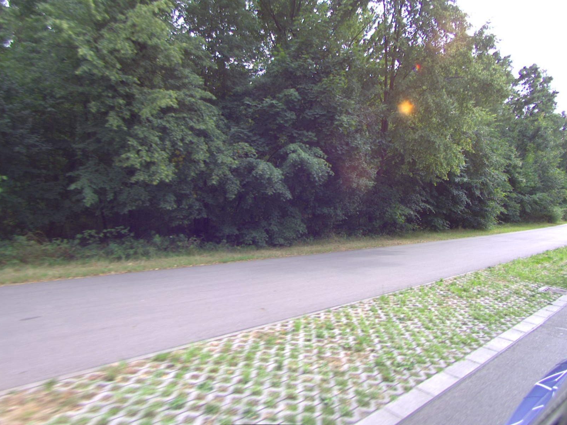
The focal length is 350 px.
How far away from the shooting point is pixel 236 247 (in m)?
10.8

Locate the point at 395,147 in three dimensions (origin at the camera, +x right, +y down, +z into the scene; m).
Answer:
(5.04, -2.85, 16.20)

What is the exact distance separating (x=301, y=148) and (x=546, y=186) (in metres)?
39.2

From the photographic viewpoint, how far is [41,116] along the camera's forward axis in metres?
12.5

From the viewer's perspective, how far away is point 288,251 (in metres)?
10.4

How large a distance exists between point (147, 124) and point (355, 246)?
7581 millimetres

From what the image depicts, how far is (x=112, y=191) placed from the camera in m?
8.87

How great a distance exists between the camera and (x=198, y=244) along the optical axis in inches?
450

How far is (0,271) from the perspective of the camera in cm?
635

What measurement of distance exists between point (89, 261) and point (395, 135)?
13373 mm

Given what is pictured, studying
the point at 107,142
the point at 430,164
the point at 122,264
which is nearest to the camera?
the point at 122,264

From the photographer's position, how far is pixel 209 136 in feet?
34.0

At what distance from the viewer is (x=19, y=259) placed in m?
7.16

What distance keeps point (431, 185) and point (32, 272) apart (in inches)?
843

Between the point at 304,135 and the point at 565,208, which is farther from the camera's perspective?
the point at 565,208

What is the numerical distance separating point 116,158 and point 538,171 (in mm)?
37344

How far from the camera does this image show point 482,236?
18.1 meters

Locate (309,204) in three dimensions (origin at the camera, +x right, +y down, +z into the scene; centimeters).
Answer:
(100, -29, 1383)

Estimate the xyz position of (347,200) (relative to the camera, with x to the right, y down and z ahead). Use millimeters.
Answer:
(2428, -433, 13560)

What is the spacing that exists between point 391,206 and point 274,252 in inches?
375

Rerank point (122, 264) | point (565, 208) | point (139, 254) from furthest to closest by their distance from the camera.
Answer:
point (565, 208) > point (139, 254) > point (122, 264)

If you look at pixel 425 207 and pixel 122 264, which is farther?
pixel 425 207

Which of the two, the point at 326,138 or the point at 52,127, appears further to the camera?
the point at 52,127
